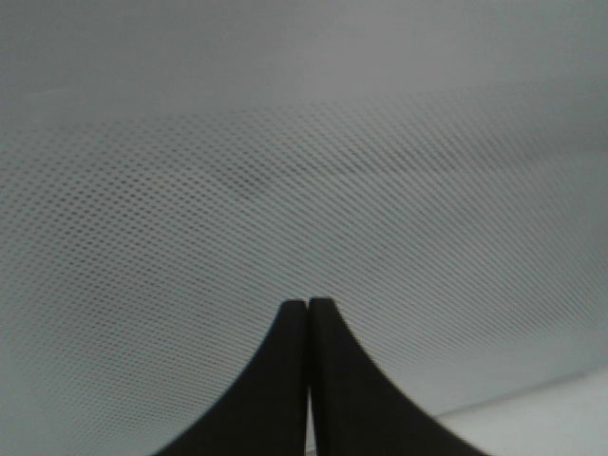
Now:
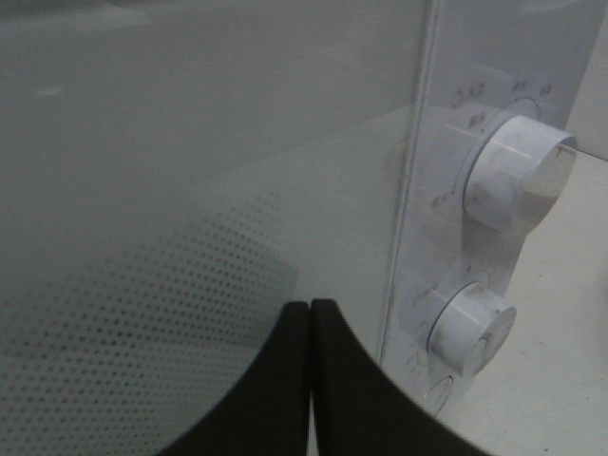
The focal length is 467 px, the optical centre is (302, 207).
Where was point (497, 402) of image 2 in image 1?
out of view
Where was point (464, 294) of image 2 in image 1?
out of view
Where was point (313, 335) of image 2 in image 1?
on the gripper
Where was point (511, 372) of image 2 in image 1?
out of view
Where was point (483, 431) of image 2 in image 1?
out of view
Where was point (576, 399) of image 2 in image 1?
out of view
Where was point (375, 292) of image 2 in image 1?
out of view
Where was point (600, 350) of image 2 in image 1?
out of view
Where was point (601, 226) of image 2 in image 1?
out of view
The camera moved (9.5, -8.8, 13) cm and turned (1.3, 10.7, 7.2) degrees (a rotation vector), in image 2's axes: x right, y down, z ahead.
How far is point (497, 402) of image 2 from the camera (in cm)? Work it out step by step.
In image 1: out of view, so can't triangulate
Estimated depth ≈ 29.4 cm
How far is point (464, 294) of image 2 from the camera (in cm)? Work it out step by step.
In image 1: out of view, so can't triangulate
Estimated depth ≈ 19.0 cm
